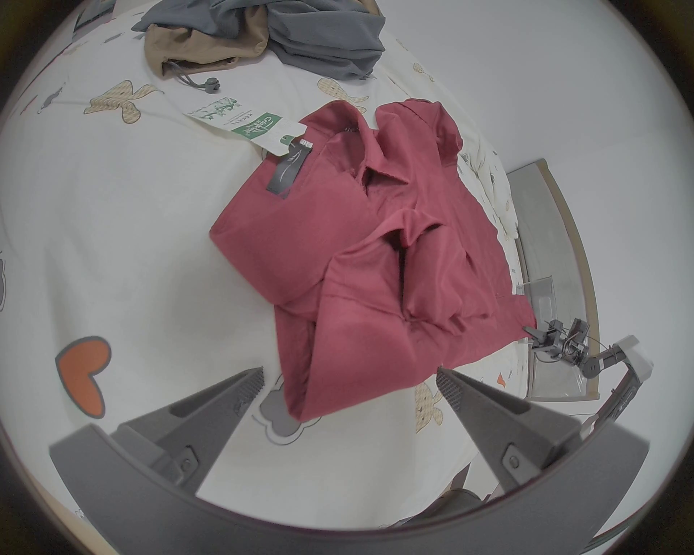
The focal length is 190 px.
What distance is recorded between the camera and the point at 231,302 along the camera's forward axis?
0.09 m

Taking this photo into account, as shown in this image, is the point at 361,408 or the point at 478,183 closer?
the point at 361,408

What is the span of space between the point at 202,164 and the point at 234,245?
0.06 meters

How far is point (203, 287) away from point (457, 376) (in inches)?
5.23

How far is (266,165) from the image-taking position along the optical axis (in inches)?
4.31

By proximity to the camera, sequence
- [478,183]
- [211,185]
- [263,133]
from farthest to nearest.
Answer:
1. [478,183]
2. [263,133]
3. [211,185]

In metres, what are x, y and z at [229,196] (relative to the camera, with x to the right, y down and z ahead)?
(-0.068, -0.047, 0.092)

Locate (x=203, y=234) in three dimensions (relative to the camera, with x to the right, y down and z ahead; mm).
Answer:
(-75, -23, 83)

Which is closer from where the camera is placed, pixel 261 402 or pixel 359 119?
pixel 261 402

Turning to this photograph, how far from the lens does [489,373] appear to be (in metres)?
0.28

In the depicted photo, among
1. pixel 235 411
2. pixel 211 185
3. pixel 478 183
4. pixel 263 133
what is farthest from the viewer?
pixel 478 183

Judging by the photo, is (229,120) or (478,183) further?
(478,183)

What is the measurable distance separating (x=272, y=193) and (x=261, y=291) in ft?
0.20

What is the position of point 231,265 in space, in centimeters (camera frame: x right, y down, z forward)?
(-6.2, -0.7, 9.1)

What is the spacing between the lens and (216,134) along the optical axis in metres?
0.09

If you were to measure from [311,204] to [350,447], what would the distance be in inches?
6.43

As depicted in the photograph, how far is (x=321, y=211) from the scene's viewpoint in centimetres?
9.7

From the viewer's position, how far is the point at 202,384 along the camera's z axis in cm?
7.0

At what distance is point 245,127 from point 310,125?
57 millimetres

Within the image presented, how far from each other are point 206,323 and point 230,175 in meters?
0.09

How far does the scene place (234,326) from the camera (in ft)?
0.28

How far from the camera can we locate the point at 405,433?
0.14 m

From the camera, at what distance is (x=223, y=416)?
0.177ft
